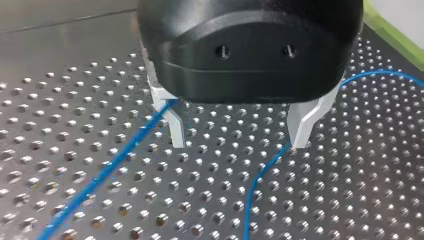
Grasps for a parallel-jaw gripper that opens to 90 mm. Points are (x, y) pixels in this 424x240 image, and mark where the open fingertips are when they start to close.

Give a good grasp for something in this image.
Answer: [[98, 174], [160, 122]]

